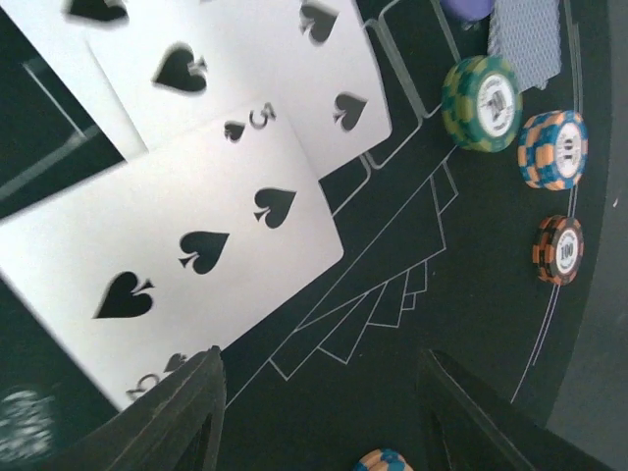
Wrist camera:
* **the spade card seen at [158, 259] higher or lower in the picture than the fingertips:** Higher
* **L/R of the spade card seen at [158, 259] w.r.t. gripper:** Left
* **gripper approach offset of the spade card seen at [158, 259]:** 2.0 cm
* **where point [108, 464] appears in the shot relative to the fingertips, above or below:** Below
